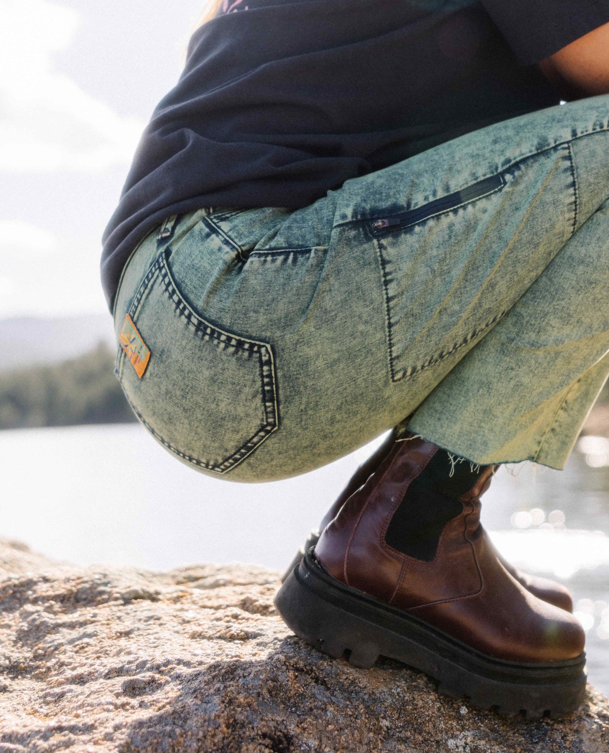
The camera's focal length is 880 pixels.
The z-distance from the camera to the surface at (203,247) is 29 inches.
The camera sees the back pocket seen at (198,379) at a depth of 29 inches.
The estimated depth of the chunky boot platform seen at (433,601) from the camera is 30 inches.
Straight-line distance, the surface at (191,426) to the black lug sole seen at (422,647): 11 inches.
The depth of the black lug sole seen at (422,647) is 30 inches.
The surface at (329,577) is at a depth of 31 inches.
The camera sees the surface at (191,426) at a depth of 30 inches.
Measured point to point, the chunky boot platform seen at (433,601) and the back pocket seen at (198,379) are 11 inches apart.
